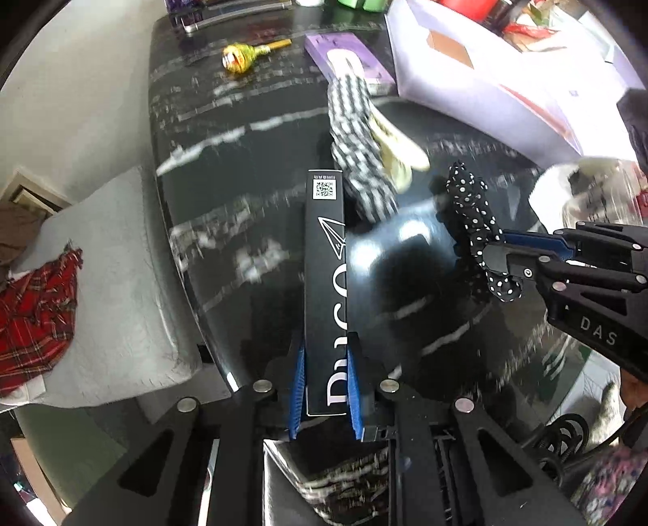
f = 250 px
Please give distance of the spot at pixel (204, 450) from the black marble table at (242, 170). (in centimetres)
About 14.4 centimetres, straight-line.
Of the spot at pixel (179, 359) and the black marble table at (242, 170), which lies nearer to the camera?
The nearer one is the black marble table at (242, 170).
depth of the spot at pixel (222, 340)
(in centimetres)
Estimated at 12.4 centimetres.
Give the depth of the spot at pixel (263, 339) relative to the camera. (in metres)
I'd say 0.127 metres.
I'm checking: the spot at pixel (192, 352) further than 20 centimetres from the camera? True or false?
true
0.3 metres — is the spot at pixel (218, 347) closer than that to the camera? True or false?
true
